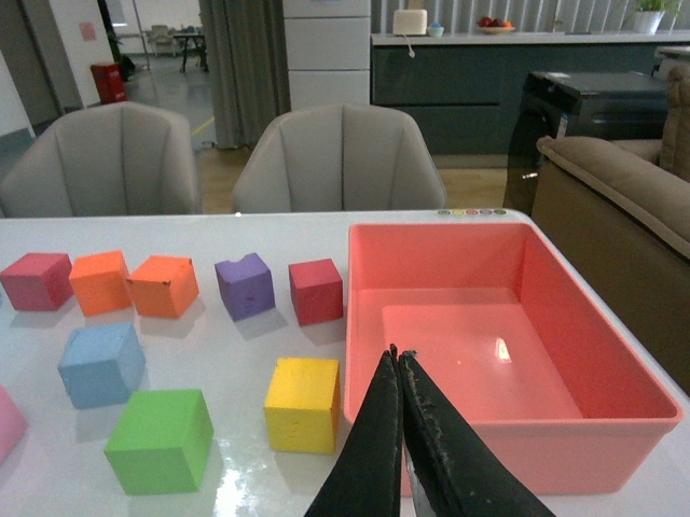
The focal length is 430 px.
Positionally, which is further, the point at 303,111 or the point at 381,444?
the point at 303,111

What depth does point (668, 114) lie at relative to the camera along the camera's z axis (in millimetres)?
1417

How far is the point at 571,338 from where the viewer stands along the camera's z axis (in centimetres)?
45.4

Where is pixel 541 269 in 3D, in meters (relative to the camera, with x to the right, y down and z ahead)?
(0.243, 0.007, 0.531)

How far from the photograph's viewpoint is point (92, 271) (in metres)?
0.564

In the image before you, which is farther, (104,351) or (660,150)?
(660,150)

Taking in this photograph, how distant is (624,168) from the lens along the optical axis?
1.252 meters

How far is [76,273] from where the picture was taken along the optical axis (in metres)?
0.561

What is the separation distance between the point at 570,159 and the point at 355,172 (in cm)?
86.6

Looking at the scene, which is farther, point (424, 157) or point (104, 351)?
point (424, 157)

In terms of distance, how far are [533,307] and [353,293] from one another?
0.247 metres

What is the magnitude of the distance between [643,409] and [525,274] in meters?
0.260

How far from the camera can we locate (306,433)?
38.4 cm

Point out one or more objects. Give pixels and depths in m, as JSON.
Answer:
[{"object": "pink bin", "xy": [619, 373], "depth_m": 0.373}]

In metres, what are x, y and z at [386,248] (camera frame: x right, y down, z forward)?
(0.056, -0.022, 0.595)

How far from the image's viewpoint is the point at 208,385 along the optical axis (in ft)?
1.569

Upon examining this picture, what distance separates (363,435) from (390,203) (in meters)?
0.983

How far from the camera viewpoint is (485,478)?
0.062 m
